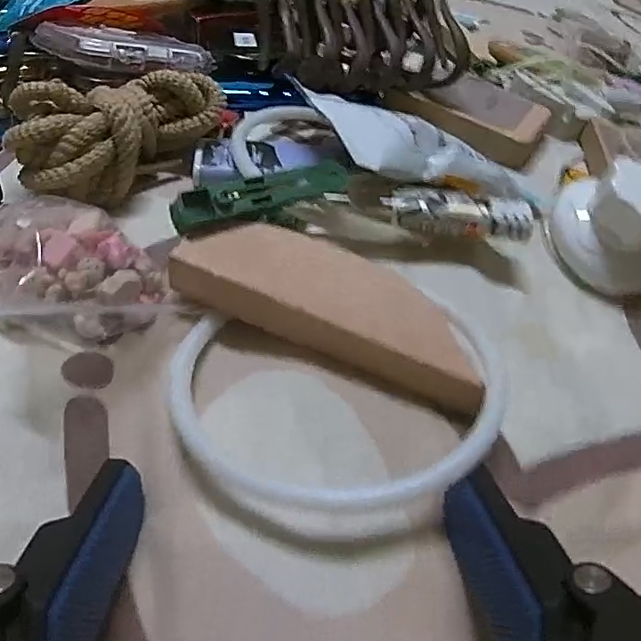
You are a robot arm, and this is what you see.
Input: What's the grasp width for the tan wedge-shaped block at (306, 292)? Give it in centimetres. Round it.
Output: 3 cm
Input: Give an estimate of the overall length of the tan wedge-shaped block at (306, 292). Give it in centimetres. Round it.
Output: 8 cm
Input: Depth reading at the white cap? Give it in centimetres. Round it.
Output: 16 cm
